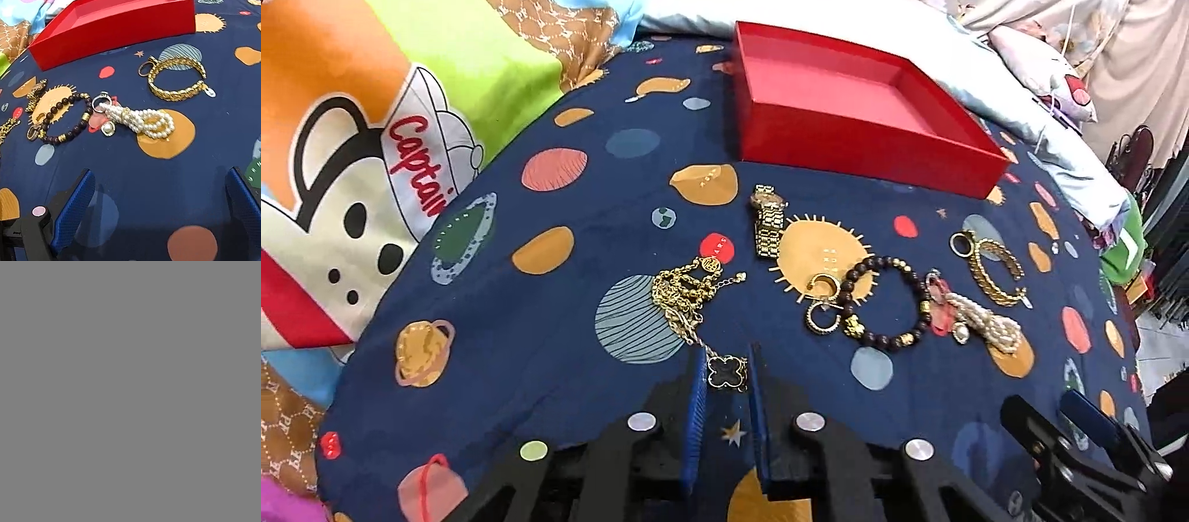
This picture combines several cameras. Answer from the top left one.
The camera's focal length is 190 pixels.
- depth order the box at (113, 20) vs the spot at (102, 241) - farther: box at (113, 20)
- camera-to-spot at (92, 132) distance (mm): 173
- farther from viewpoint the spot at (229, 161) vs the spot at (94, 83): spot at (94, 83)
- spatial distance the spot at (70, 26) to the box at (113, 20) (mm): 218
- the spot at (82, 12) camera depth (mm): 401
